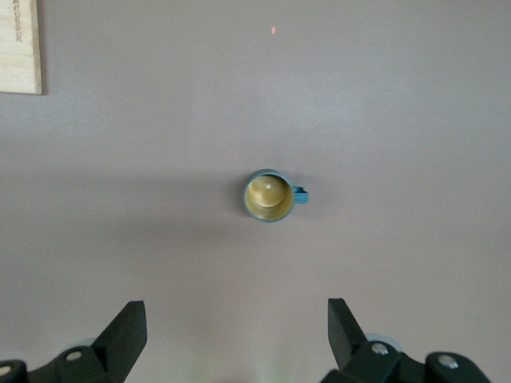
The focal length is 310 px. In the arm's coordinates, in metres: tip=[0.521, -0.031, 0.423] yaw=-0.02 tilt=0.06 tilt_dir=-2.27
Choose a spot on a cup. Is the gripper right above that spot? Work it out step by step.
Cup: at (270, 197)
Spot straight below the gripper: (257, 188)
Gap right in the picture: about 0.023 m
Gap up in the picture: about -0.017 m
Picture right, in the arm's axes = (cos(yaw), sin(yaw)) = (cos(-0.02), sin(-0.02)) = (1.000, -0.020)
Picture up, in the arm's axes = (-sin(yaw), cos(yaw)) = (0.020, 1.000)
Move = gap right * picture right + gap up * picture up = 0.023 * (1.000, -0.020) + (-0.017) * (0.020, 1.000) = (0.023, -0.017) m
Target = tip + move = (0.521, -0.031) + (0.023, -0.017) = (0.544, -0.048) m
Length of the move = sqrt(0.023^2 + (-0.017)^2) = 0.029 m
Lined up (within 0.02 m)? 0.029 >= 0.02, so no
